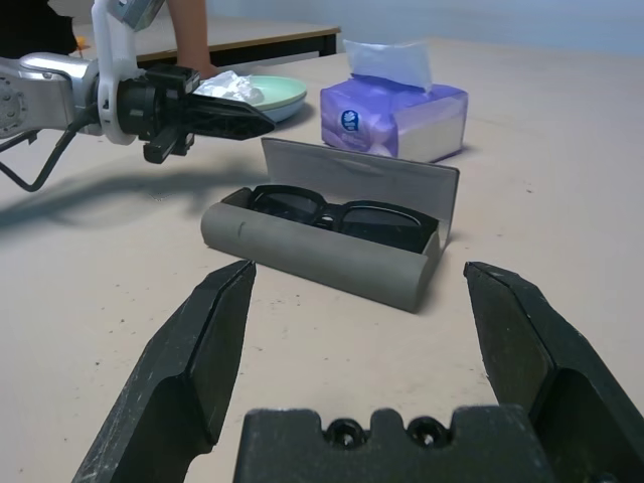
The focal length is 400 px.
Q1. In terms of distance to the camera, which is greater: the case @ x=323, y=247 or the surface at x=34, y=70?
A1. the surface at x=34, y=70

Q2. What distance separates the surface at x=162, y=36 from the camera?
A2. approximately 113.7cm

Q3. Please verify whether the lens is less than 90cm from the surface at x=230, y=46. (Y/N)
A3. N

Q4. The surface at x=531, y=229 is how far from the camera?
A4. approximately 28.5cm

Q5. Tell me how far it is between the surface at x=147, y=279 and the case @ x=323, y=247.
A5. approximately 11.1cm

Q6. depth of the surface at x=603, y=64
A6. approximately 80.4cm

